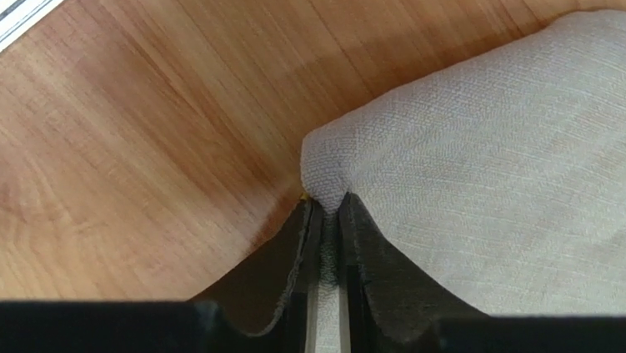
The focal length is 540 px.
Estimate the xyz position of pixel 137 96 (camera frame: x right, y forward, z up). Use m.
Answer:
(-0.046, 0.142, 0.021)

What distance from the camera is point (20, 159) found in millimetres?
141

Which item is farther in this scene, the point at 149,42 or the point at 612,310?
the point at 612,310

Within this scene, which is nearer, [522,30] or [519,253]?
[522,30]

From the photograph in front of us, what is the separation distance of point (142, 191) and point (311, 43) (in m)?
0.062

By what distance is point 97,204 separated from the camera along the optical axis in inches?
5.92

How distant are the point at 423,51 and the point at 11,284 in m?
0.133

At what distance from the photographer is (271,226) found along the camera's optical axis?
0.547 feet

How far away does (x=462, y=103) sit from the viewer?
16.0cm

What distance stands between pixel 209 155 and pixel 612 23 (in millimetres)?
134

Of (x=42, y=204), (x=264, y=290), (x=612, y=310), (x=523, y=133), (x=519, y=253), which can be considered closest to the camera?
(x=264, y=290)

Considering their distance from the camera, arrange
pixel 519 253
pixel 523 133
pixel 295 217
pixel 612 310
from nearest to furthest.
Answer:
1. pixel 295 217
2. pixel 523 133
3. pixel 519 253
4. pixel 612 310

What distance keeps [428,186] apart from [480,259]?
3.8cm

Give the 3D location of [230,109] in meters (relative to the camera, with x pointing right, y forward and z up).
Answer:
(-0.023, 0.150, 0.019)

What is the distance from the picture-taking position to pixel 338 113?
15.9 cm

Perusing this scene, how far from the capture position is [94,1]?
132 millimetres

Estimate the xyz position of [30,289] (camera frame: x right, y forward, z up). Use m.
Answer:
(-0.078, 0.155, -0.031)

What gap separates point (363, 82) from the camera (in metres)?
0.157

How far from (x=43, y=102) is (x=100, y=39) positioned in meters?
0.021

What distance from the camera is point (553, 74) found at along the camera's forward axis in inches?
6.48

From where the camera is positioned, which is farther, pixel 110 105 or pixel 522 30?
pixel 522 30

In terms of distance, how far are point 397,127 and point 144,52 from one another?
0.073 m

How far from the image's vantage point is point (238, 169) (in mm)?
157
